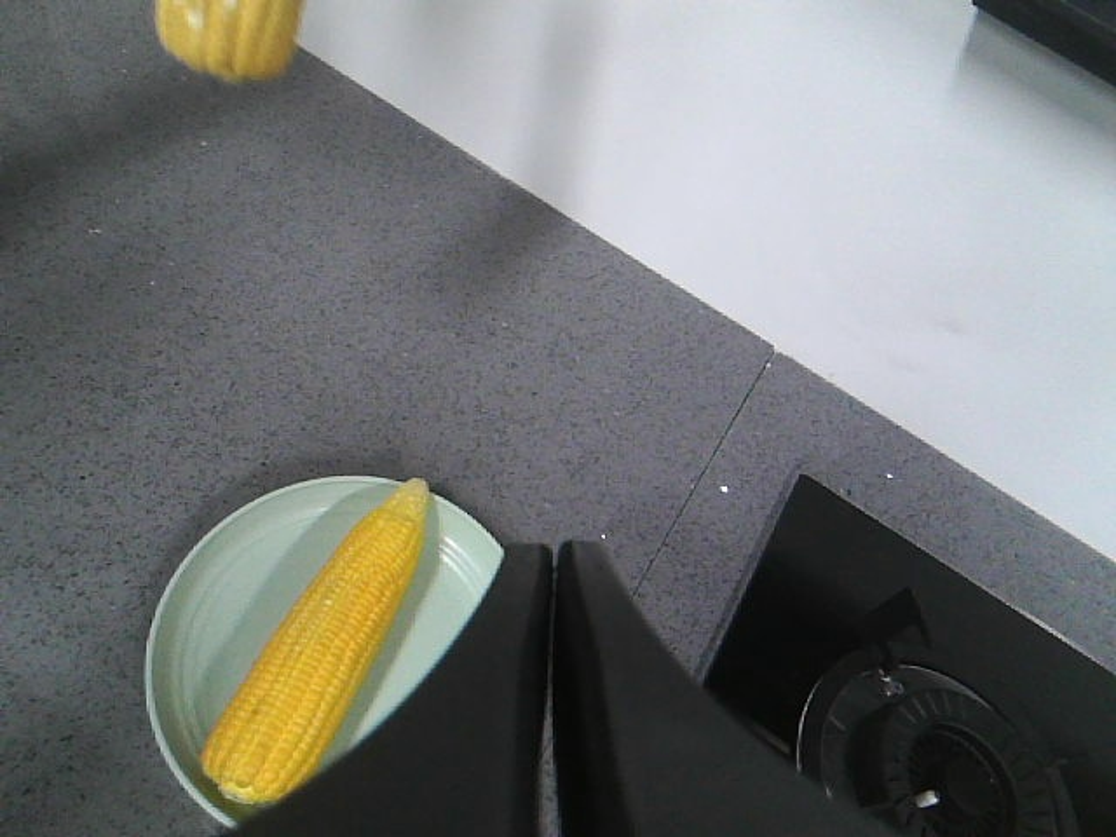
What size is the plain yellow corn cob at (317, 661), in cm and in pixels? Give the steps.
Real size ≈ 17.8 cm
Edge pixels: (234, 798), (426, 486)
Size in the image = √((426 − 234)² + (798 − 486)²) = 366 px
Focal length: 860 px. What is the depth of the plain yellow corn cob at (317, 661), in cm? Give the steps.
Distance from the camera = focal length × real size ÷ size in the image = 860 × 17.8 ÷ 366 = 41.8 cm
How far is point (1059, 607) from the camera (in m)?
0.62
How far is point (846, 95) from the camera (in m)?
0.55
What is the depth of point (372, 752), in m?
0.07
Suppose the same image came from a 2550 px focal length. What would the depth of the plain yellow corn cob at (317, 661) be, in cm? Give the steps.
Distance from the camera = focal length × real size ÷ size in the image = 2550 × 17.8 ÷ 366 = 124.0 cm
